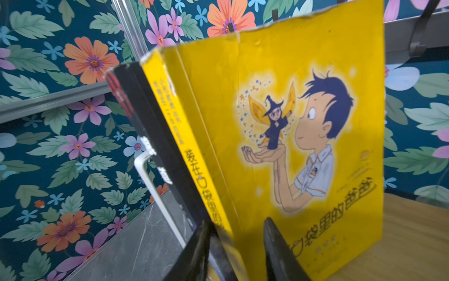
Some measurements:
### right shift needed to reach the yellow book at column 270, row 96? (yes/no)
yes

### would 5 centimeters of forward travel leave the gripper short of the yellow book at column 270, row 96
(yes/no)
no

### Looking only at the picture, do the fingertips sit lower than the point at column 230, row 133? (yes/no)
yes

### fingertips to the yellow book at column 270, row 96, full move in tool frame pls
right: 2.2 centimeters / up: 6.6 centimeters / forward: 2.8 centimeters

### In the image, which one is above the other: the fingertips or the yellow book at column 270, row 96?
the yellow book at column 270, row 96

